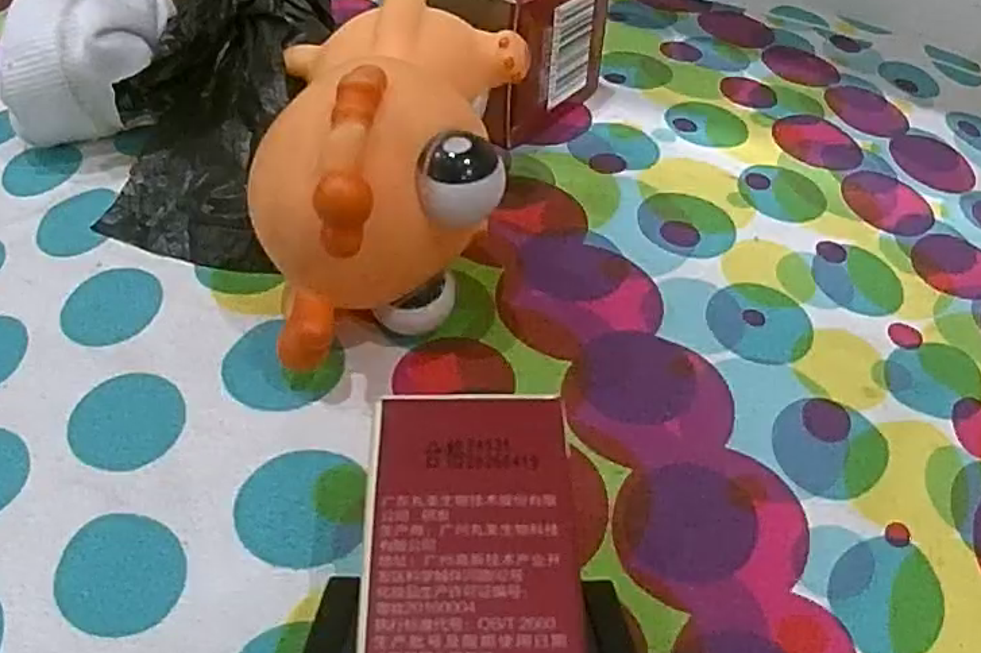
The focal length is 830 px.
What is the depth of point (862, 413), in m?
0.158
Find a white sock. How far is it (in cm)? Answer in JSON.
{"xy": [76, 57], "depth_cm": 18.4}
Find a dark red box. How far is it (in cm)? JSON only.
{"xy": [466, 599], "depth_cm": 10.2}
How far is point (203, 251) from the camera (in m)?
0.183
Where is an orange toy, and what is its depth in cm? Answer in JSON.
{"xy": [367, 151], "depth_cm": 13.1}
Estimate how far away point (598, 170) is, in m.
0.208
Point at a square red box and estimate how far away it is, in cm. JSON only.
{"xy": [520, 16], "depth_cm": 18.2}
